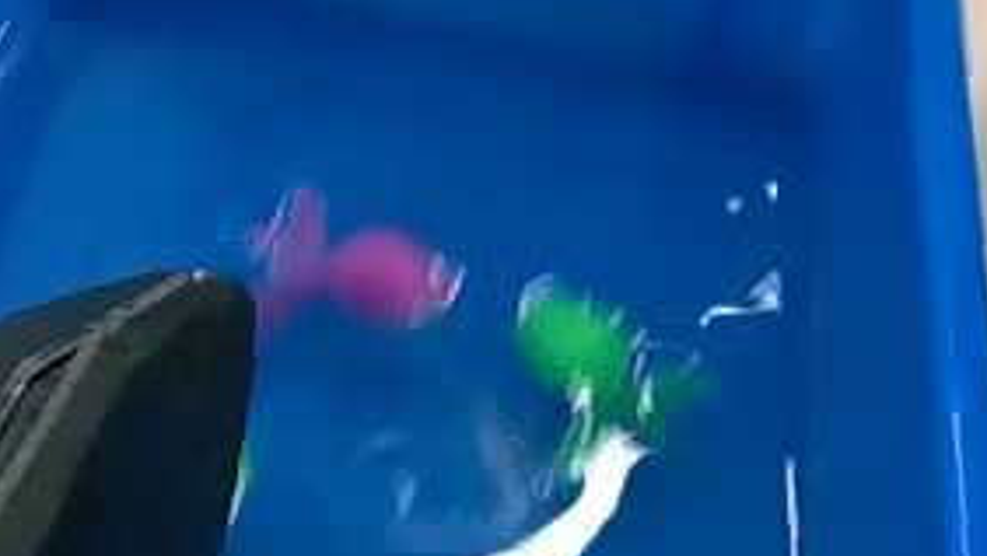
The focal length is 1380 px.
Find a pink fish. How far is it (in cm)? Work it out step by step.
Pixel: (379, 278)
Edges: (258, 264), (432, 251)
Span in pixels = √((432 - 258)² + (264 - 251)²) = 174 px
Actual span ≈ 2.9 cm
Depth = focal length × actual span / span in pixels = 1380 × 2.9 / 174 = 23.0 cm
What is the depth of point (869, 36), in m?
0.247
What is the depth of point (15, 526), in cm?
6.0
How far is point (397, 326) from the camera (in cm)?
22.6
